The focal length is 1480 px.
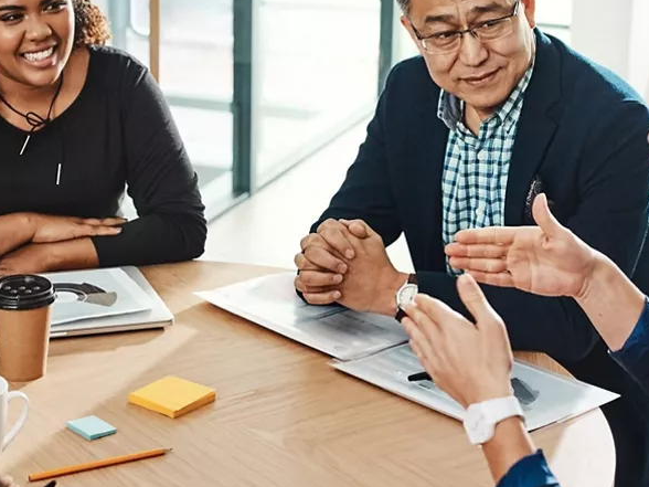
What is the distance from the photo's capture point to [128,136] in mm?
2733

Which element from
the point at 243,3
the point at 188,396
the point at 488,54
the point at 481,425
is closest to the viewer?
the point at 481,425

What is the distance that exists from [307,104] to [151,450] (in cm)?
421

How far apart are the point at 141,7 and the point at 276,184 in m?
1.08

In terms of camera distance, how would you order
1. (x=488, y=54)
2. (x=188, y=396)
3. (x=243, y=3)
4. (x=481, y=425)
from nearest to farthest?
1. (x=481, y=425)
2. (x=188, y=396)
3. (x=488, y=54)
4. (x=243, y=3)

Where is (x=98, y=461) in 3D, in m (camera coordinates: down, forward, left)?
(0.25, 1.68, 0.26)

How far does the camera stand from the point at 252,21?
203 inches

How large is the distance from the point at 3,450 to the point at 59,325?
41 centimetres

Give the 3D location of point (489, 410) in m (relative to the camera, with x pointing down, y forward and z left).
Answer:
(0.17, 1.51, -0.17)

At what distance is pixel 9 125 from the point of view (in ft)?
8.88

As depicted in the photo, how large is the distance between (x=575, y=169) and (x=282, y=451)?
0.89m

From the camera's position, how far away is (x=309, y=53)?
18.7 feet

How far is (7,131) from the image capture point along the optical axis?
2698mm

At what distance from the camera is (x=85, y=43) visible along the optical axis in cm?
283

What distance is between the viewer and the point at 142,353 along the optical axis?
2.03 metres

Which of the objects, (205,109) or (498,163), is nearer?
(498,163)

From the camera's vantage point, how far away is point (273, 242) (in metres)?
5.03

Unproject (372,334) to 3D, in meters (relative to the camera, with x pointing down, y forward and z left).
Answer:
(0.13, 2.12, -0.07)

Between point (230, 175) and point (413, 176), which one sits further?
point (230, 175)

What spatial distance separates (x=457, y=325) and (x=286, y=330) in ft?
1.84

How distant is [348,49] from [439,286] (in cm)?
372

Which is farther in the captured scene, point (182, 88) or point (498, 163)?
point (182, 88)

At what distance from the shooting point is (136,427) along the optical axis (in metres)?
1.78
